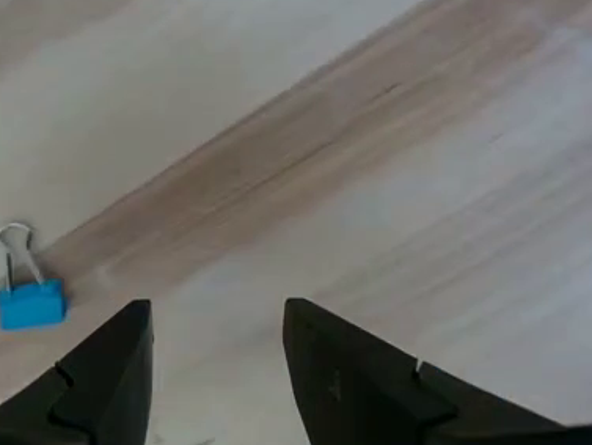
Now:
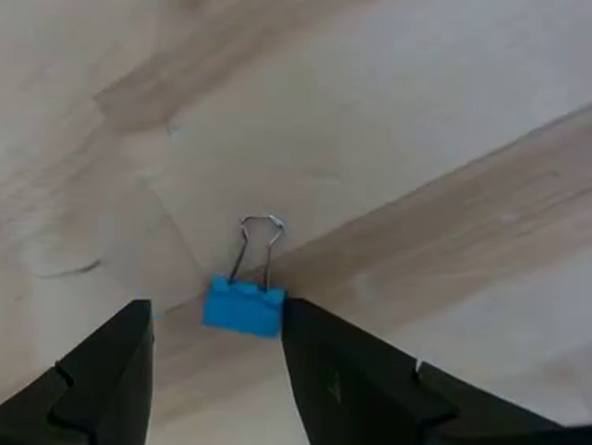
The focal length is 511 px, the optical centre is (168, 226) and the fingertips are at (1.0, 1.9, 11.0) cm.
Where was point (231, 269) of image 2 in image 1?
[7, 276]
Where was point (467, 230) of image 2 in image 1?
[177, 222]
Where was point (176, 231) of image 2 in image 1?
out of view
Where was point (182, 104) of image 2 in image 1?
out of view
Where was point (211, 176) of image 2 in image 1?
out of view
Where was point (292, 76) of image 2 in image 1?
[13, 104]
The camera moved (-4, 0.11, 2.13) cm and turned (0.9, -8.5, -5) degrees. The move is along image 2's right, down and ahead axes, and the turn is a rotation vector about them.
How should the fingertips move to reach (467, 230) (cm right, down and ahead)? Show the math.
Match in image 1: (177, 222)
Lens distortion: small
With the camera's turn undone = (177, 222) rotated by (-0.9, 8.5, 5) degrees = (253, 234)
Shift in x = 253 − 467 = -214 px
Pixels from centre = 253 − 168 = 85 px
Depth = (focal length × move right − pixels from centre × move ahead) / shift = (511 × (-4) − 85 × 2.13) / (-214) = (-2044 − 181.05) / (-214) = -2225.05 / (-214) = 10.4 cm
Right of the camera = (x − centre x) × depth / focal length = (467 − 168) × 10.4 / 511 = 6.1 cm
Down from the camera = (y − centre y) × depth / focal length = (230 − 226) × 10.4 / 511 = 0.1 cm
From the fingertips = (right, down, depth) − fingertips = (6.1, 0.1, 10.4) − (1.0, 1.9, 11.0) = (5.1, -1.8, -0.6) cm
Is that point where the fingertips would close? no
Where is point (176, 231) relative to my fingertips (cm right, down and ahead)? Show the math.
Match in image 1: out of view, so can't triangulate
Depth by eye ≈ 11.3 cm
Right of the camera = (x − centre x) × depth / focal length = (176 − 168) × 11.3 / 511 = 0.2 cm
Down from the camera = (y − centre y) × depth / focal length = (231 − 226) × 11.3 / 511 = 0.1 cm
From the fingertips = (right, down, depth) − fingertips = (0.2, 0.1, 11.3) − (1.0, 1.9, 11.0) = (-0.8, -1.8, 0.3) cm
Is that point where the fingertips would close? maybe
